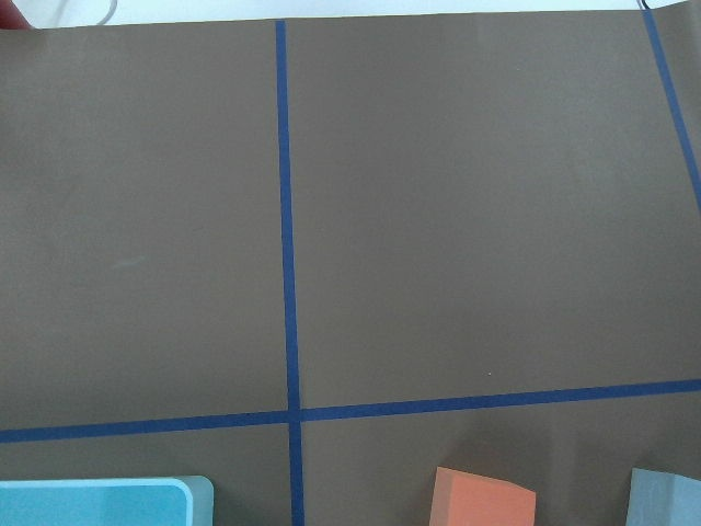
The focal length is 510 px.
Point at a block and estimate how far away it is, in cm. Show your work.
Location: (471, 499)
Endpoints: (434, 496), (534, 504)
Size in the image = sqrt((534 - 434)^2 + (504 - 496)^2) = 100 px
Real size ≈ 7.4 cm
Depth = focal length * real size / size in the image = 510 * 7.4 / 100 = 37.7 cm
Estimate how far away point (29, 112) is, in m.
0.49
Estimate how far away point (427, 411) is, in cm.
42.9
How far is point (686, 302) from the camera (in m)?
0.46
